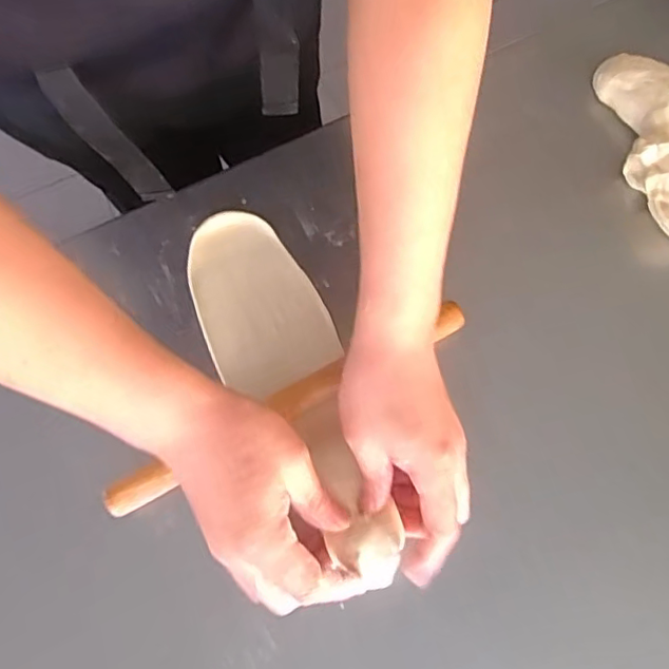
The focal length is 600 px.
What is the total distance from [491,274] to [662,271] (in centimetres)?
16.3

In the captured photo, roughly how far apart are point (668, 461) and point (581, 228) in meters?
0.23

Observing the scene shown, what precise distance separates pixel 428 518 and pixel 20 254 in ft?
0.97

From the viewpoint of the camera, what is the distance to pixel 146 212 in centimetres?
55.6

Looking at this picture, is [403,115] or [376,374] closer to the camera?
[403,115]

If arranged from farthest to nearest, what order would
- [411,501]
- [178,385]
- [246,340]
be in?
1. [246,340]
2. [411,501]
3. [178,385]

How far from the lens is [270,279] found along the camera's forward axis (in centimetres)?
52.2

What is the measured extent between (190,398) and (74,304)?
0.09 meters

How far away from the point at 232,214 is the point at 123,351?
0.20m

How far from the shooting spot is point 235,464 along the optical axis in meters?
0.39

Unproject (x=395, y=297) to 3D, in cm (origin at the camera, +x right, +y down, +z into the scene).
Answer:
(4.0, -2.6, 38.4)

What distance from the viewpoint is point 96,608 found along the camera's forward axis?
503 mm

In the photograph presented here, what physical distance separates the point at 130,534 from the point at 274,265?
236 mm

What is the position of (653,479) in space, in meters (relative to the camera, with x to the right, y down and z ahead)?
(0.282, 0.126, 0.527)

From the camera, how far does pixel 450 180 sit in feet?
1.21

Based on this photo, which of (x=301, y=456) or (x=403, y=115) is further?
(x=301, y=456)

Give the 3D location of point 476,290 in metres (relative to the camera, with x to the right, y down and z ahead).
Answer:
(0.148, -0.047, 0.611)

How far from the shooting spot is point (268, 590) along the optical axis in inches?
16.20

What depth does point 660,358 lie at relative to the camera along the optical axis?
0.54 meters

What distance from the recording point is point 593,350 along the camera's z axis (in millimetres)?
563

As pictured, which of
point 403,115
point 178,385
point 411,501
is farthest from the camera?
point 411,501

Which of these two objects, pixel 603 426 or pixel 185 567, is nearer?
pixel 185 567

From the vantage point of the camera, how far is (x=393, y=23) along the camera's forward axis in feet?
1.06
